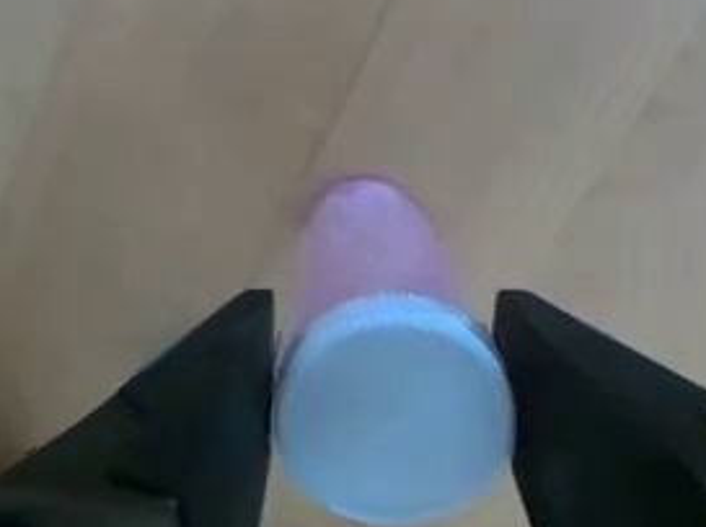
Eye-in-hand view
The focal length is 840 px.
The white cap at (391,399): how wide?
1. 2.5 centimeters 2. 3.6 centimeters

1

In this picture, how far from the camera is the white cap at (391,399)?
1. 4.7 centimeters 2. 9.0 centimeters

2

